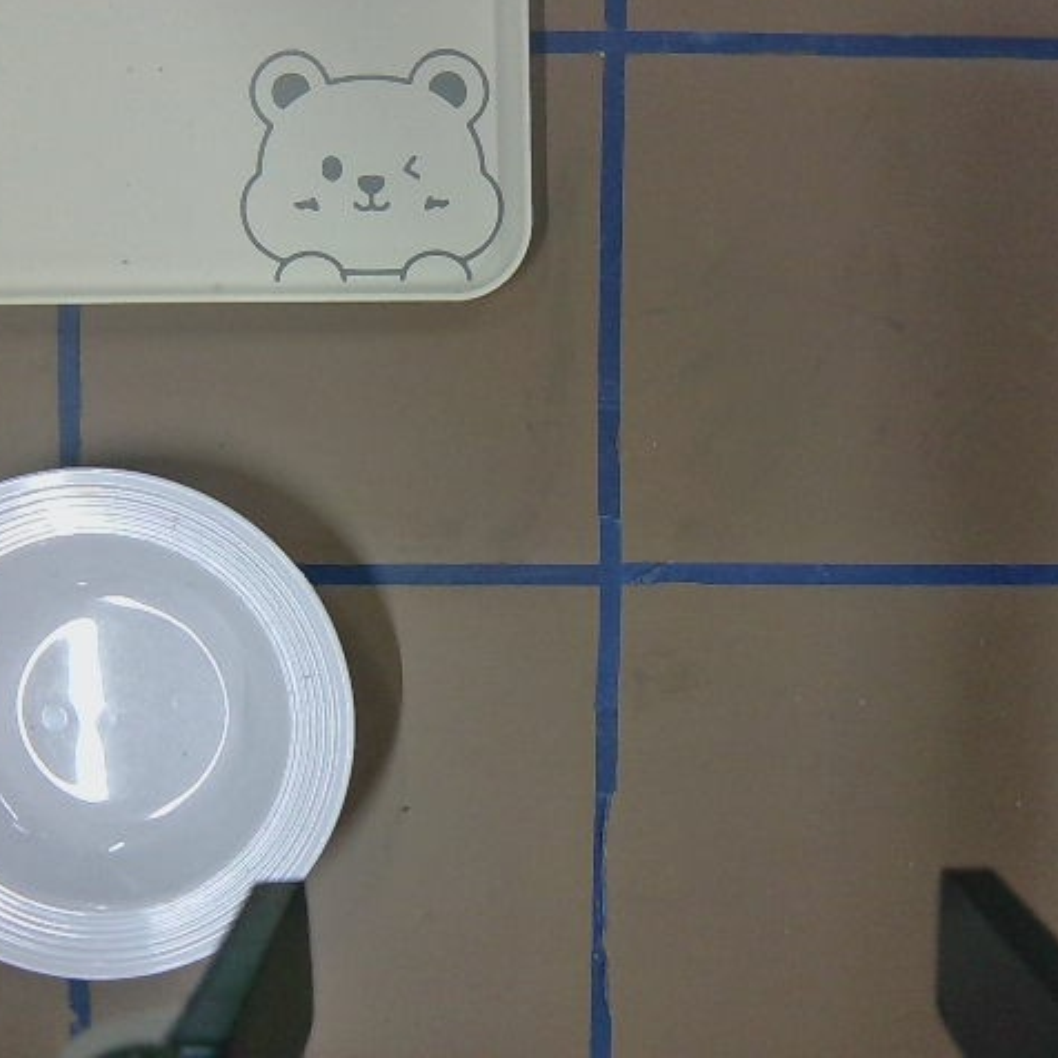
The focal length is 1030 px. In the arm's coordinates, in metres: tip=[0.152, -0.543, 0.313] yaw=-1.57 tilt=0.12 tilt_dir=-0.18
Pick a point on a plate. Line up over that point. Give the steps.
Plate: pixel (94, 692)
Spot straight below the gripper: (555, 653)
Error right in the image ~ -0.209 m
Error up in the image ~ -0.013 m
Image right, in the arm's axes = (cos(yaw), sin(yaw)) = (cos(-1.57), sin(-1.57)) = (0.001, -1.000)
Image up, in the arm's axes = (-sin(yaw), cos(yaw)) = (1.000, 0.001)
Move = error right * image right + error up * image up = -0.209 * (0.001, -1.000) + (-0.013) * (1.000, 0.001) = (-0.013, 0.209) m
Goal = tip + move = (0.152, -0.543) + (-0.013, 0.209) = (0.139, -0.334) m
Distance to move = sqrt((-0.013)**2 + 0.209**2) = 0.209 m
Lined up already (within 0.02 m)? 0.209 >= 0.02, so no
